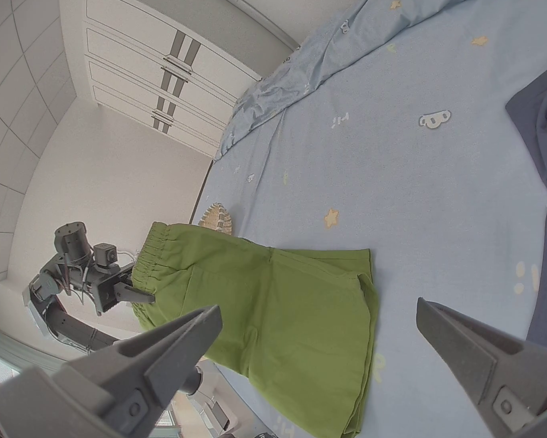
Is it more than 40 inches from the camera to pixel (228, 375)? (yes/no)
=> no
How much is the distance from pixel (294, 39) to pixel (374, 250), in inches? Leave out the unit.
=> 70.8
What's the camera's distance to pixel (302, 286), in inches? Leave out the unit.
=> 13.2
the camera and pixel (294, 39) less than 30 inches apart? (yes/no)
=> no
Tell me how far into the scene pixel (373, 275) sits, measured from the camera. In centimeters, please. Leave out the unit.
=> 25.5
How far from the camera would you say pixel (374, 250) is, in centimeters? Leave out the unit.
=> 26.7
